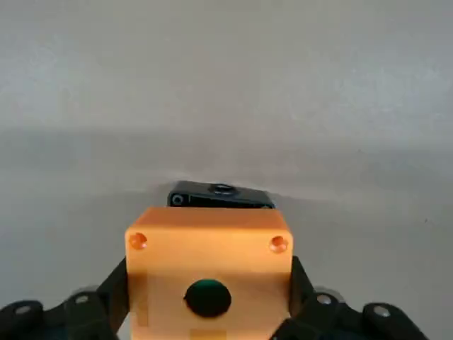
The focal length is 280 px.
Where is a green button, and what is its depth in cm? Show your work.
Position in the image: (207, 298)
Opposite edges: (190, 310), (226, 286)
Size in pixels = √((226 - 190)² + (310 - 286)²) = 43 px
Actual size ≈ 2.1 cm
Depth = focal length × actual size / size in pixels = 280 × 2.1 / 43 = 13.7 cm
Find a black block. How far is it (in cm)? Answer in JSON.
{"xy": [220, 195], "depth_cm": 18.4}
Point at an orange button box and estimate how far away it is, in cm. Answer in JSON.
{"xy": [209, 258], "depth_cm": 12.5}
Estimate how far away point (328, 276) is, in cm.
22.4
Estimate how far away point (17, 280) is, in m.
0.22
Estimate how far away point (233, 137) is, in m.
0.20
